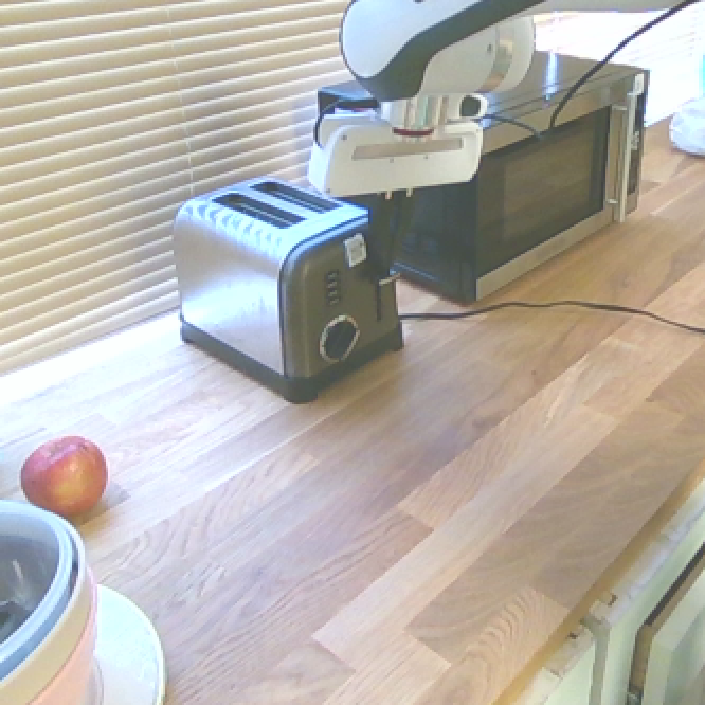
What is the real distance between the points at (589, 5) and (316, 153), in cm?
33.8
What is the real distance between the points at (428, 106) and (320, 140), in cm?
11.0
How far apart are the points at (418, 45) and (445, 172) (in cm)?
27.3
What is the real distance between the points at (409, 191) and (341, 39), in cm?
23.4
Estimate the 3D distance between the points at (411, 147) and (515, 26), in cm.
19.1
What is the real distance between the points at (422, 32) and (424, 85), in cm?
6.6
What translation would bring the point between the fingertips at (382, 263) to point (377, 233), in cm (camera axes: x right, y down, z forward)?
-0.2, -3.1, -3.1
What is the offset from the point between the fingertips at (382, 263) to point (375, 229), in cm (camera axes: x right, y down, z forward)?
-0.4, -3.6, -3.0
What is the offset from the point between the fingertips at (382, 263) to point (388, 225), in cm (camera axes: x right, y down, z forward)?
1.0, -4.0, -3.6
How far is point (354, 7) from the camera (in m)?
0.701
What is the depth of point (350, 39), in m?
0.703
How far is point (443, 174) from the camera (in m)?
0.929
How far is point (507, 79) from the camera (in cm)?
76.7
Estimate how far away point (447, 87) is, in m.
0.736
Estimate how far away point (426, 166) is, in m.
0.909
